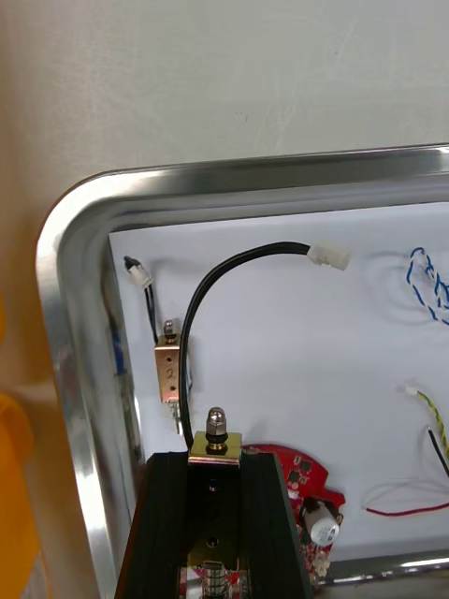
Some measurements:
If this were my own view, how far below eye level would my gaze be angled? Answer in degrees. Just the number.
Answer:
76
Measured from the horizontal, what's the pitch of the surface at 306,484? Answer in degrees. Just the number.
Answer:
5
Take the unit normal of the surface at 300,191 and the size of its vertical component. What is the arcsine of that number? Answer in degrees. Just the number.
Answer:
17
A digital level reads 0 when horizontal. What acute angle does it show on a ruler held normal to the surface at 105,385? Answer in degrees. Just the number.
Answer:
24
